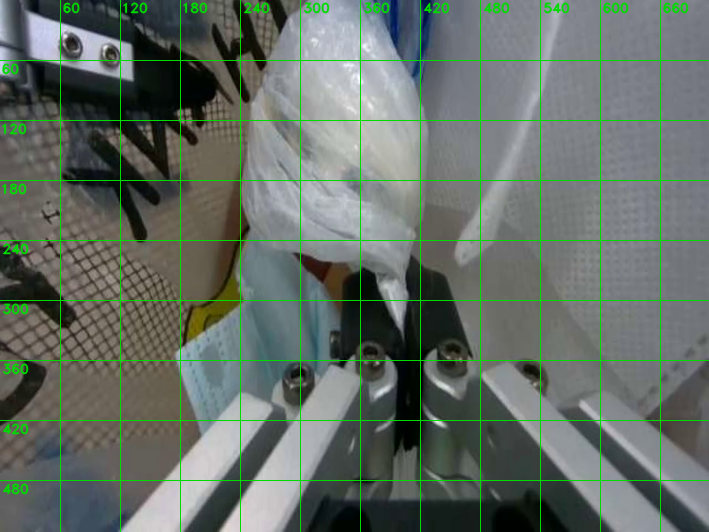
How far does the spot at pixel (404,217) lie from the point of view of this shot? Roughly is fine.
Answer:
It's about 112 mm away.
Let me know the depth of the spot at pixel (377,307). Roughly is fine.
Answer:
106 mm, roughly.
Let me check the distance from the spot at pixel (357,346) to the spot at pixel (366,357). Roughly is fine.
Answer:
I get 5 mm.
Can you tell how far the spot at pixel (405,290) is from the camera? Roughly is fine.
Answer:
107 mm or so.
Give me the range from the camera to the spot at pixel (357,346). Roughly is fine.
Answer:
About 93 mm.
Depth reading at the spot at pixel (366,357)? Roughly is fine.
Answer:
Close to 89 mm.
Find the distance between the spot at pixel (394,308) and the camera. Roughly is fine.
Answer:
About 104 mm.
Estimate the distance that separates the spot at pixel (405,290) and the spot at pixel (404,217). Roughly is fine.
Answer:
Close to 17 mm.
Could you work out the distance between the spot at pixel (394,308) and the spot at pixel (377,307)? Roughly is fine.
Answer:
My estimate is 5 mm.
